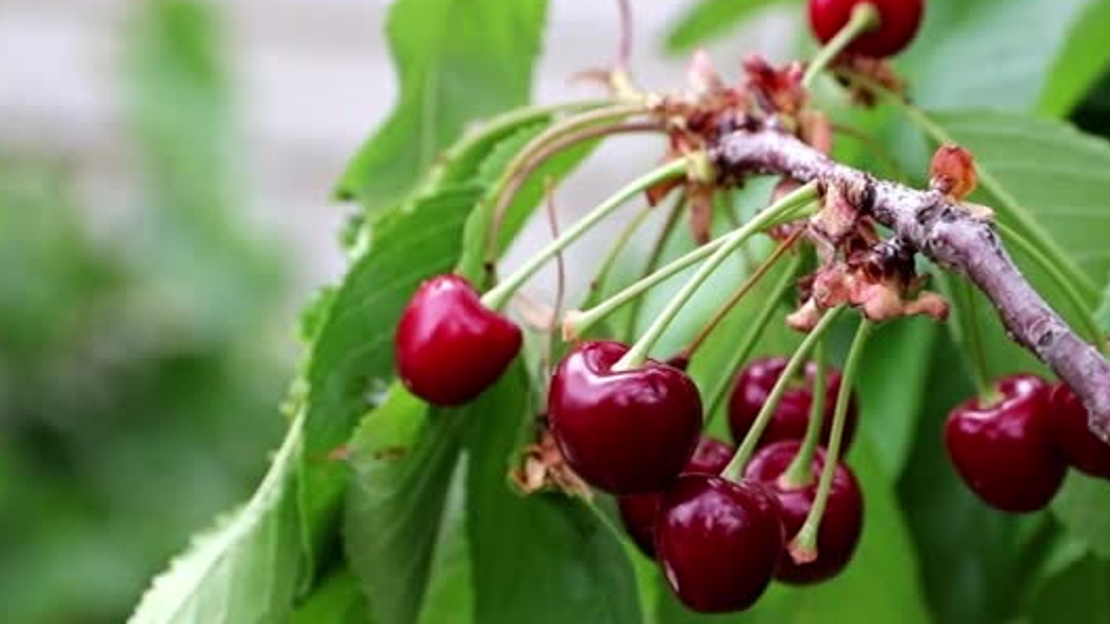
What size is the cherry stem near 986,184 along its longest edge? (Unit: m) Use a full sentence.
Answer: The actual length of the cherry stem near 986,184 is close to 0.051 metres.
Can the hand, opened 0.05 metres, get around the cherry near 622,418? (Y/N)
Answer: Y
